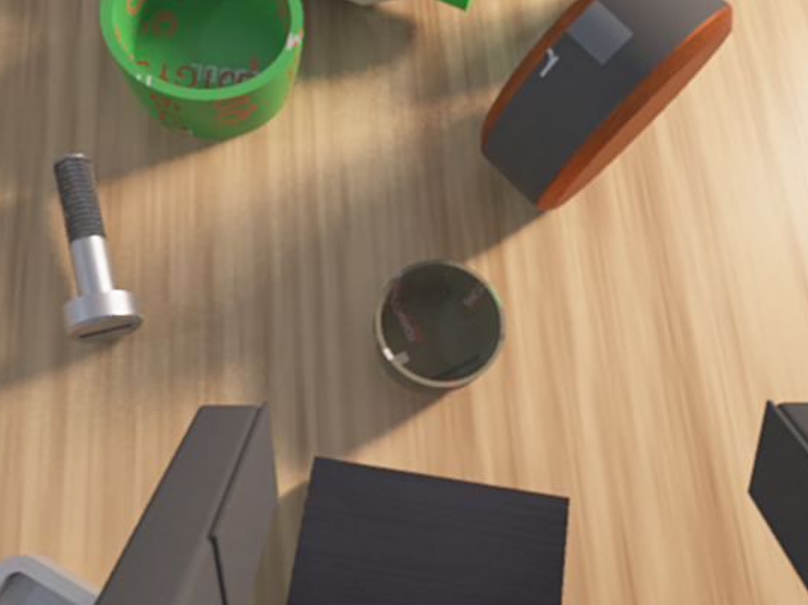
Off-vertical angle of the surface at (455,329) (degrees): 90 deg
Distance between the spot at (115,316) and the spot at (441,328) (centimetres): 10.4 cm
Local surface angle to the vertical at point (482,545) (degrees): 90 deg
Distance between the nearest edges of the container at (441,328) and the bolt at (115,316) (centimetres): 7.2 cm
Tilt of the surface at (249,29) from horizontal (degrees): 0 deg
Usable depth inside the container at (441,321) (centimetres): 2.1 cm
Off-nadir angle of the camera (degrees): 19 deg
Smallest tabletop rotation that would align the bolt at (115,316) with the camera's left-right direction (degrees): 73 deg
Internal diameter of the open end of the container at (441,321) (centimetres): 3.9 cm
